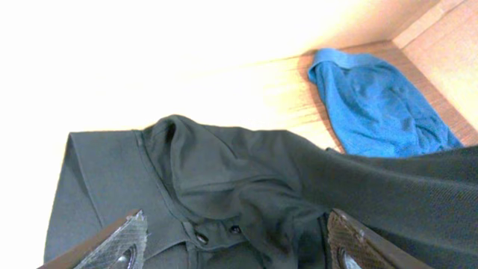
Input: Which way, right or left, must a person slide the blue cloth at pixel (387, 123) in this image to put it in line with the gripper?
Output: Left
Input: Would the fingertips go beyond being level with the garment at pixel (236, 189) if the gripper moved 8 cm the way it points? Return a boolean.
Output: False
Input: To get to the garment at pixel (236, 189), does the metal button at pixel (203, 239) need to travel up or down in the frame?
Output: Up
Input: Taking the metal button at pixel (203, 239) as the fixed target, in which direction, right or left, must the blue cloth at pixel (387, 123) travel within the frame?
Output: Left
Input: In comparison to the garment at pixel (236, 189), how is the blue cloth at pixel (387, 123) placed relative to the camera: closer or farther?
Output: Farther
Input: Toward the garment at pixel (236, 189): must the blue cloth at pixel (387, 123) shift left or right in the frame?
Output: Left
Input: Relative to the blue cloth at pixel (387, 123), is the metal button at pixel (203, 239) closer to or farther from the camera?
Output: Closer
